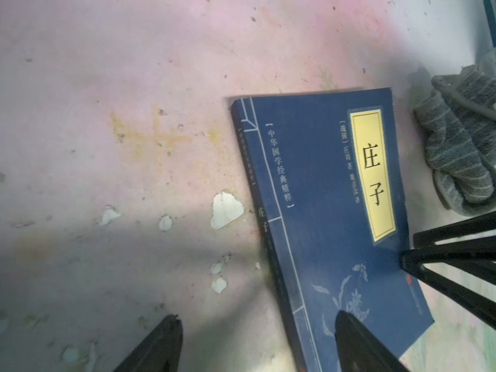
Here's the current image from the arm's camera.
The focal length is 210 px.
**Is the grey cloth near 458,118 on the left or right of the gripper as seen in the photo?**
Right.

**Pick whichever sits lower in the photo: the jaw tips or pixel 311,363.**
Pixel 311,363.

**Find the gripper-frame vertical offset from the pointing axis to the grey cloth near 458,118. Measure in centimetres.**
Up: 5.9 cm.

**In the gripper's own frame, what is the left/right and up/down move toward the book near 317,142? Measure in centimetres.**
Right: 3.8 cm, up: 5.7 cm.

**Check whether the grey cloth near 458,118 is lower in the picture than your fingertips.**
No.

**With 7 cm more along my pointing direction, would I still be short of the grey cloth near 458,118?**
Yes.

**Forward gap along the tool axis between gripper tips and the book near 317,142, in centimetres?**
7.2 cm.

